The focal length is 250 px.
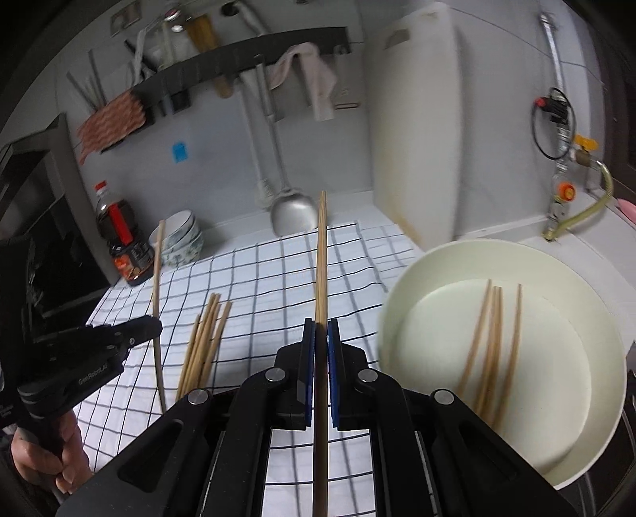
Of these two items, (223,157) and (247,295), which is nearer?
(247,295)

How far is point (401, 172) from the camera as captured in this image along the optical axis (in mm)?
390

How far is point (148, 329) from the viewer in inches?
6.59

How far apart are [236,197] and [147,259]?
10.33 inches

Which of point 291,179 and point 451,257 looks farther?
point 291,179

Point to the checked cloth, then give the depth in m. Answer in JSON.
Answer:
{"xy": [270, 278], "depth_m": 0.402}

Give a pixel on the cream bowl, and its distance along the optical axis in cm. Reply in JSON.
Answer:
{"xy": [516, 254], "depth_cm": 24.2}

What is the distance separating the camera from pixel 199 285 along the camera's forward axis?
1.357 ft

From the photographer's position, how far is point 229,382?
0.26 m

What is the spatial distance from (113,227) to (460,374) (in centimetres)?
65.5

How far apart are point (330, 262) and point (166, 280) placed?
0.33 m

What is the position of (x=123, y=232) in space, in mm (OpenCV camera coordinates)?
(-429, -84, 401)

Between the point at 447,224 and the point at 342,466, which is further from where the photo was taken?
the point at 447,224

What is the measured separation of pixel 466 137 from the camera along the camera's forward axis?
0.806 ft

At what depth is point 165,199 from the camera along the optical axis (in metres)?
0.48

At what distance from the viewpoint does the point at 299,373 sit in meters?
0.08

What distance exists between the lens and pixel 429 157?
29.9cm

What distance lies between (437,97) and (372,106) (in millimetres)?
220

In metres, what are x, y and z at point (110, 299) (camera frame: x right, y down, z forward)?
(-0.511, 0.068, 0.433)
